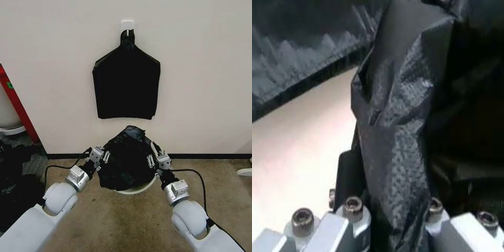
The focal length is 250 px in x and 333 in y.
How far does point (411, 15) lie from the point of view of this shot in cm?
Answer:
12.4
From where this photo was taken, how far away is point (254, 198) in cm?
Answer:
30.9
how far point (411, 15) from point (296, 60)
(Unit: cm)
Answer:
19.4
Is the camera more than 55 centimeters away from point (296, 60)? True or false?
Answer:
False
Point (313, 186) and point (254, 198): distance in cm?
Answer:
8.3
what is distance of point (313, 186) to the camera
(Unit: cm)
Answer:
35.8
